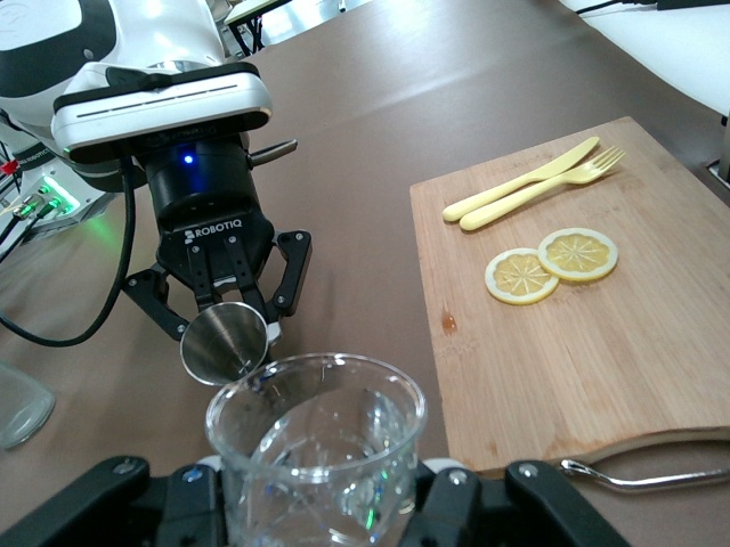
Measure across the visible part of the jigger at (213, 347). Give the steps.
Physical size ≈ 5.2 cm
Edges: (183, 363), (264, 323)
Size in the image = √((264 − 183)² + (363 − 323)²) = 90 px
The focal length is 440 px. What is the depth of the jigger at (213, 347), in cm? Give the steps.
Depth = focal length × physical size ÷ size in the image = 440 × 5.2 ÷ 90 = 25.4 cm
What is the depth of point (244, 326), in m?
0.277
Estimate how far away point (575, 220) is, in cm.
37.7
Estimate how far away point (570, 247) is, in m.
0.352
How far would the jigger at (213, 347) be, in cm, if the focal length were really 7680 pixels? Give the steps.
Depth = focal length × physical size ÷ size in the image = 7680 × 5.2 ÷ 90 = 443.7 cm
